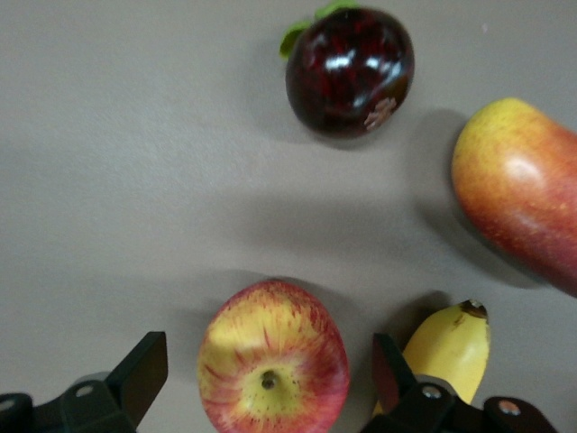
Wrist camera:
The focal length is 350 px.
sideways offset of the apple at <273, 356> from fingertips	Right 0.3 centimeters
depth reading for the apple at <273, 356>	14.8 centimeters
